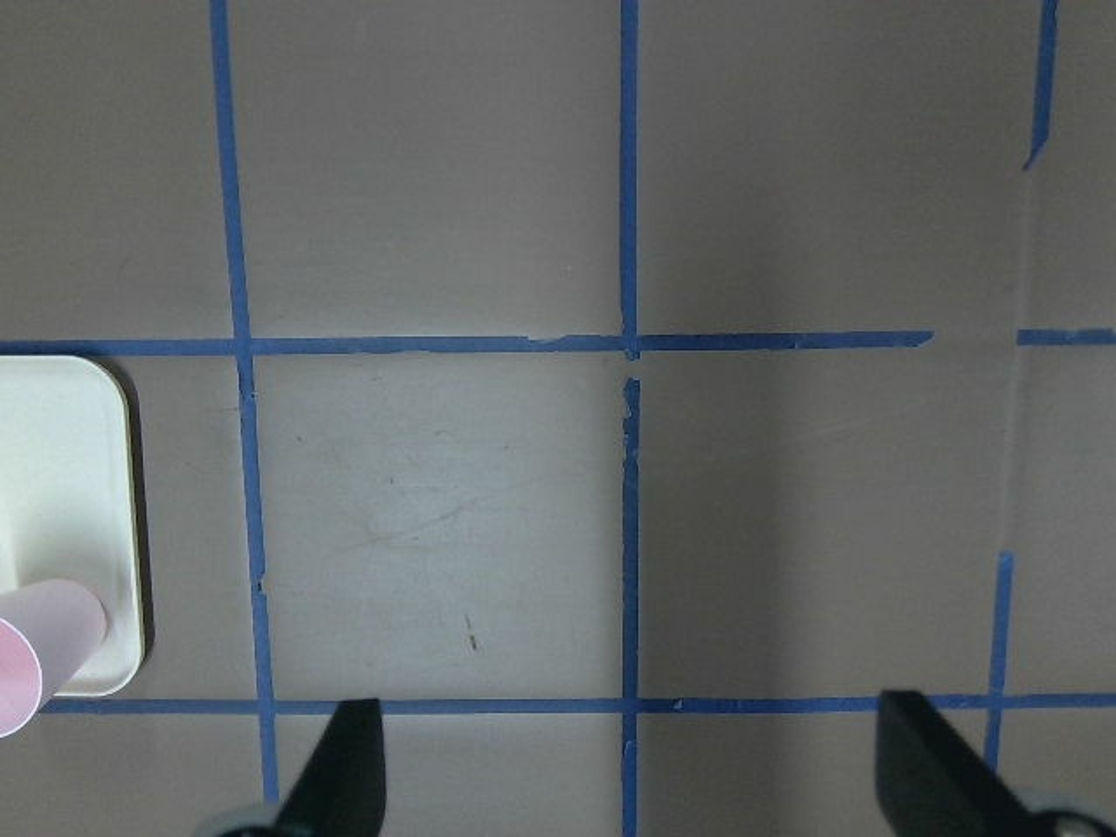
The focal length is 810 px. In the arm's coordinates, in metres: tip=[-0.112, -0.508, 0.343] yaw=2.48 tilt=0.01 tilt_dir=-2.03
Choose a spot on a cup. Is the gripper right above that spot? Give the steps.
Cup: pixel (53, 619)
Going straight down, the gripper lands at: (587, 453)
Error right in the image ≈ -0.318 m
Error up in the image ≈ -0.087 m
Image right, in the arm's axes = (cos(yaw), sin(yaw)) = (cos(2.48), sin(2.48)) = (-0.789, 0.614)
Image up, in the arm's axes = (-sin(yaw), cos(yaw)) = (-0.614, -0.789)
Move = error right · image right + error up · image up = -0.318 · (-0.789, 0.614) + (-0.087) · (-0.614, -0.789) = (0.304, -0.127) m
Goal = tip + move = (-0.112, -0.508) + (0.304, -0.127) = (0.192, -0.635) m
Distance to move = √(0.304² + (-0.127)²) = 0.329 m
Lined up (within 0.02 m)? 0.329 ≥ 0.02, so no
